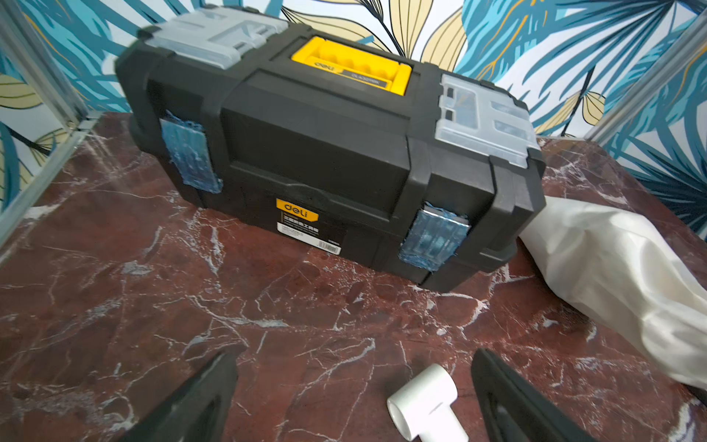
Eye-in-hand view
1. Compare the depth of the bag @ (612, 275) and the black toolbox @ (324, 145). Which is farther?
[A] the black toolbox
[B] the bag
[B]
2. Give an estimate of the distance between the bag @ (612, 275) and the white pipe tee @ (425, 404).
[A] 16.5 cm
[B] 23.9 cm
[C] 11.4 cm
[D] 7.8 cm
[B]
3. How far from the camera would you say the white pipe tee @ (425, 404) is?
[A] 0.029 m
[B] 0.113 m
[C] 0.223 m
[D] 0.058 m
[C]
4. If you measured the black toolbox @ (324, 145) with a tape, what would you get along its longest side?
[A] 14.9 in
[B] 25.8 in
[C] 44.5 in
[A]
